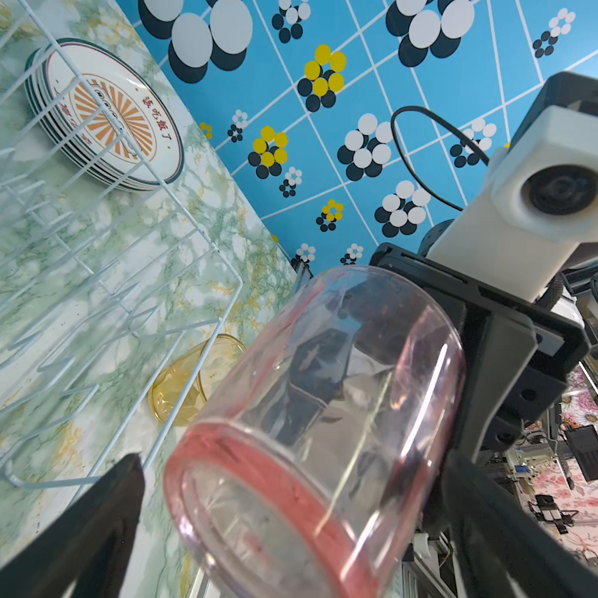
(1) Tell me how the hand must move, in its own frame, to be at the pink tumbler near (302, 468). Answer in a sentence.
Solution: Relative to the gripper's fingertips, the pink tumbler near (302, 468) is positioned 3 mm right, 14 mm up and 9 mm back.
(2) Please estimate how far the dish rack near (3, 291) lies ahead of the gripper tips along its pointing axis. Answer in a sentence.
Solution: For the fingertips to be even with the dish rack near (3, 291), the arm must advance 189 mm.
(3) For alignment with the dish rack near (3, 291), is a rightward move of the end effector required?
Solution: no
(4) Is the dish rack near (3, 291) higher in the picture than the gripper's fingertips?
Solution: Yes.
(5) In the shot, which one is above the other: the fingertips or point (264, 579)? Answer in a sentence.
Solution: In the shot, the fingertips are above point (264, 579).
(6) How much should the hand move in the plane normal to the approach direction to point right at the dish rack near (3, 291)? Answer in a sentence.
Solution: To center the dish rack near (3, 291) on the tool axis, the gripper moves 241 mm left and 49 mm down.
